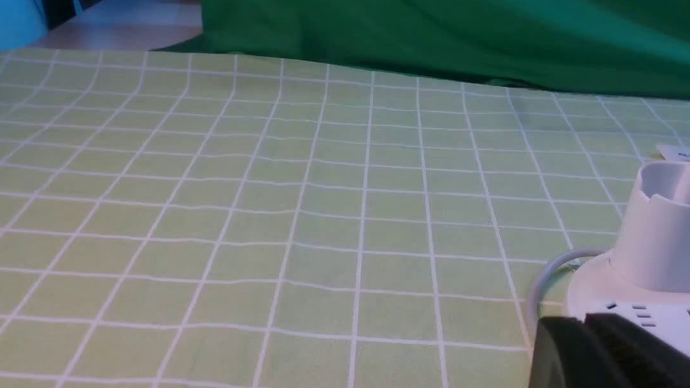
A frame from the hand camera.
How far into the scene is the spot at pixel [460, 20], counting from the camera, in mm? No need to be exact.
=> 581
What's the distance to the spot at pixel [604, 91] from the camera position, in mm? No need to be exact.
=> 580
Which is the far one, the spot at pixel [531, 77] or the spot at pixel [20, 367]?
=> spot at pixel [531, 77]
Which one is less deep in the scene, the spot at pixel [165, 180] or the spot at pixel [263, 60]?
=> spot at pixel [165, 180]
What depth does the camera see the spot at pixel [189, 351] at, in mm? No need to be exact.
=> 302
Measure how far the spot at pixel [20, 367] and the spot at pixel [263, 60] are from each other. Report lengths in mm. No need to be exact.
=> 415
